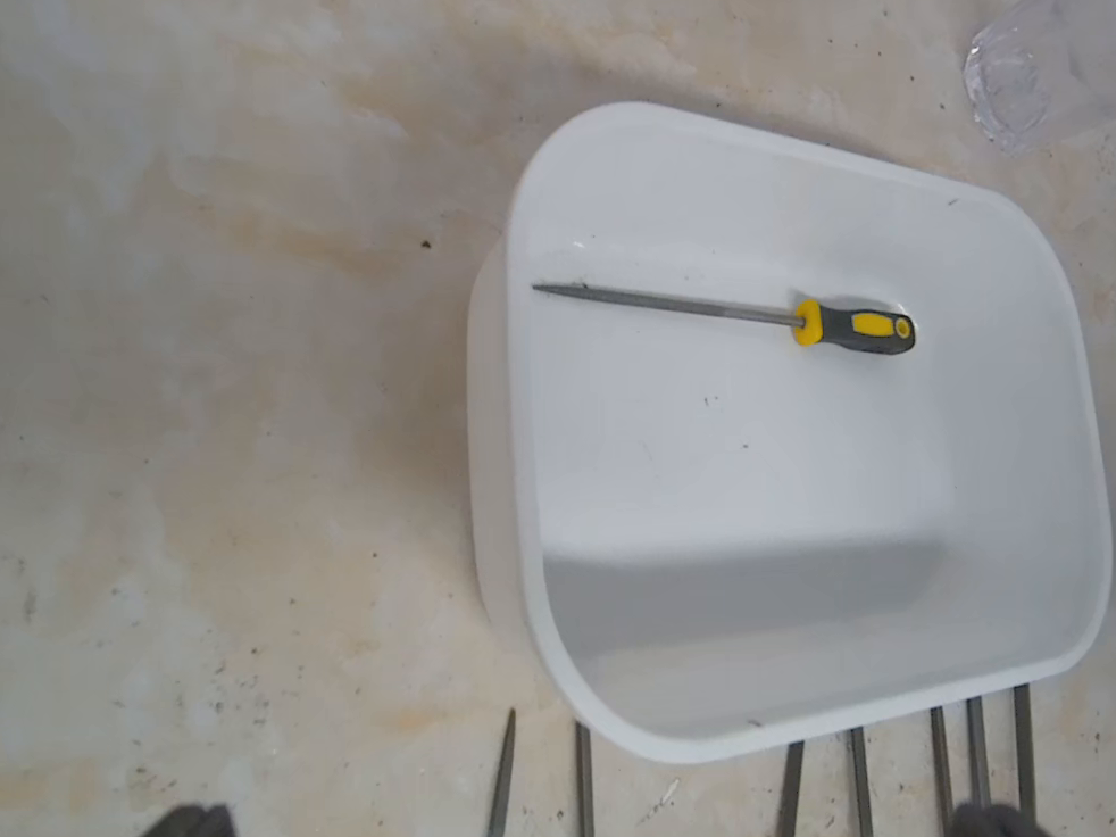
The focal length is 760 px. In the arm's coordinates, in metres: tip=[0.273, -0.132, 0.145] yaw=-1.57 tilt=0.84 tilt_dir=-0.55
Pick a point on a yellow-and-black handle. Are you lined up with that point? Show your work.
Yellow-and-black handle: pixel (873, 332)
Going straight down, the gripper lands at: (313, 673)
Gap right in the image: about 0.209 m
Gap up in the image: about 0.111 m
Image right, in the arm's axes = (cos(yaw), sin(yaw)) = (cos(-1.57), sin(-1.57)) = (0.001, -1.000)
Image up, in the arm's axes = (-sin(yaw), cos(yaw)) = (1.000, 0.001)
Move = gap right * image right + gap up * image up = 0.209 * (0.001, -1.000) + 0.111 * (1.000, 0.001) = (0.111, -0.209) m
Target = tip + move = (0.273, -0.132) + (0.111, -0.209) = (0.384, -0.341) m
Length of the move = sqrt(0.111^2 + (-0.209)^2) = 0.237 m
Lined up (within 0.02 m)? 0.237 >= 0.02, so no
